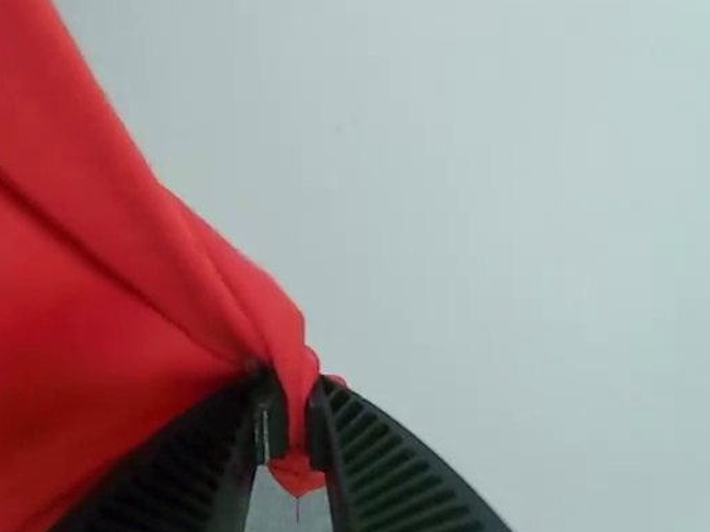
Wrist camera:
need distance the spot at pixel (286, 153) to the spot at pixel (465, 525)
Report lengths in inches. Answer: 10.5 inches
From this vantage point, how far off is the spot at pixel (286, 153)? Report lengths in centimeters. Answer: 33.1 centimeters
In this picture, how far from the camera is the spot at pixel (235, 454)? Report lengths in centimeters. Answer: 10.2 centimeters
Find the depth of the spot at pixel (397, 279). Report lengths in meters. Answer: 0.340 meters
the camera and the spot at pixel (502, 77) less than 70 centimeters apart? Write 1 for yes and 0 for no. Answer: 1
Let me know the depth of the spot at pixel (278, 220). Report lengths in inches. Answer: 13.6 inches
